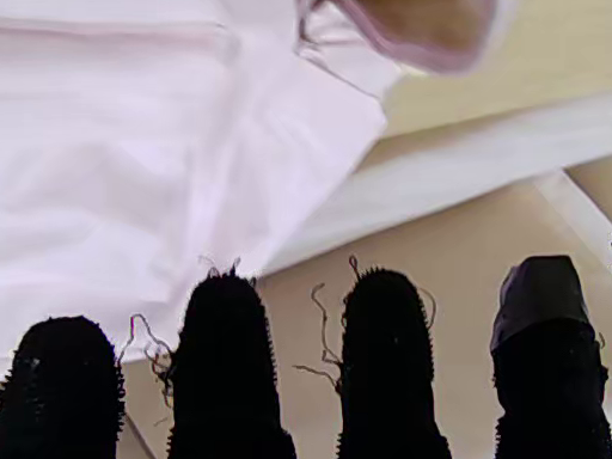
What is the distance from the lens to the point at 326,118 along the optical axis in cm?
35.4

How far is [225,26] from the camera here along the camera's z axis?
29.9cm

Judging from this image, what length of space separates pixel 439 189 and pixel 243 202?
21.2 cm

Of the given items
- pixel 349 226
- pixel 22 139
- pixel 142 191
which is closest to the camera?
pixel 22 139

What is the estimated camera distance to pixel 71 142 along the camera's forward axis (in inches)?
11.60

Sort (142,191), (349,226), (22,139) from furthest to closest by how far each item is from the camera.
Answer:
(349,226) → (142,191) → (22,139)

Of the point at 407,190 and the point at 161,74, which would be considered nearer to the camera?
the point at 161,74

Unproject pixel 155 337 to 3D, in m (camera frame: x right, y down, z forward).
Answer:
(-0.088, 0.065, 0.405)

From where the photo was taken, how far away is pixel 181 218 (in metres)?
0.377

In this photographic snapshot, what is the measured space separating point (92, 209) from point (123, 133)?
40 mm

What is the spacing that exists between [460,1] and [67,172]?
0.182 meters

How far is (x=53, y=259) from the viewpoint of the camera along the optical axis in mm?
328

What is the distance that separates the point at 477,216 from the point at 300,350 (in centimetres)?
18.8

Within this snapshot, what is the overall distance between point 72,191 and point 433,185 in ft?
1.019

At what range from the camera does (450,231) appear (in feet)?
1.775

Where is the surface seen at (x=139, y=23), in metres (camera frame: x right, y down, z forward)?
(-0.065, -0.082, 0.278)

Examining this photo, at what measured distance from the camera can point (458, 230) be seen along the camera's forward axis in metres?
0.542

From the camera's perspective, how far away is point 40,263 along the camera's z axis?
326 millimetres

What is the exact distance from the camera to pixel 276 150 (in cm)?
36.6

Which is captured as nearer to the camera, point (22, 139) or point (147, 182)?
point (22, 139)

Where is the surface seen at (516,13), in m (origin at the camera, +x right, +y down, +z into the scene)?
(0.127, -0.129, 0.384)

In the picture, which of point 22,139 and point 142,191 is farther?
point 142,191

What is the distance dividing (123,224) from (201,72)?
0.084 metres
